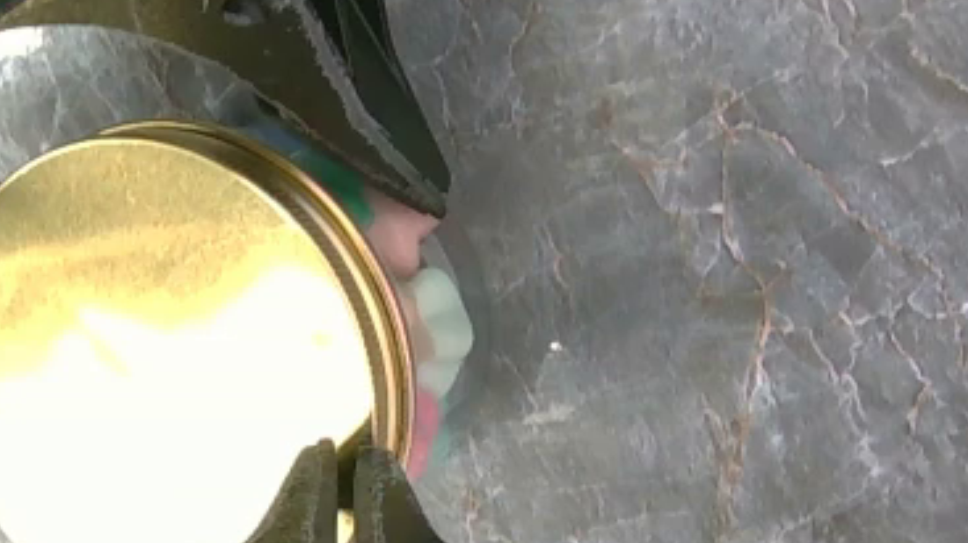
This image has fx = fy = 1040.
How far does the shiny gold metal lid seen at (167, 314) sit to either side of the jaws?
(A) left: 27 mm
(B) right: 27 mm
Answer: (A) left: 27 mm
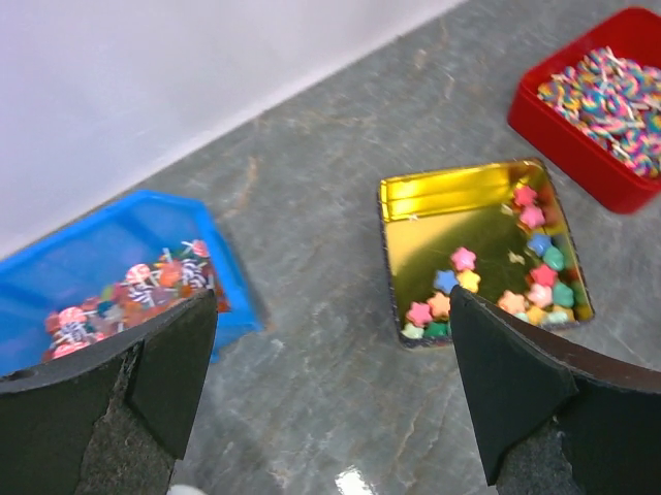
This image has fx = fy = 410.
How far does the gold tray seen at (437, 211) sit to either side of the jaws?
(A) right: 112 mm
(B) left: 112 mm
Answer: (A) right: 112 mm
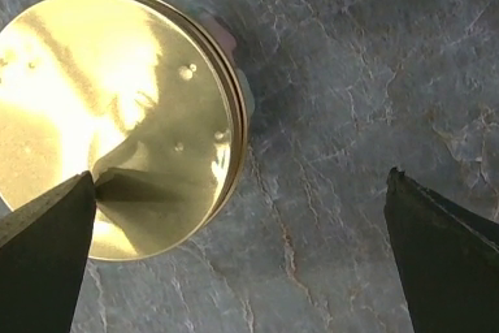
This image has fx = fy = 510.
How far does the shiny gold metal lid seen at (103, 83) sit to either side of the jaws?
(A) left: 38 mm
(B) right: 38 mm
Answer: (A) left: 38 mm
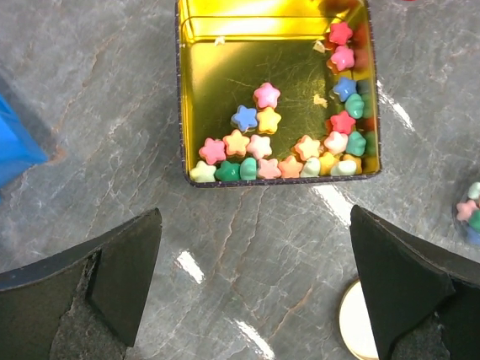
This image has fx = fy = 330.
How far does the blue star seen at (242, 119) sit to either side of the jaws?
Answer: left: 12 mm
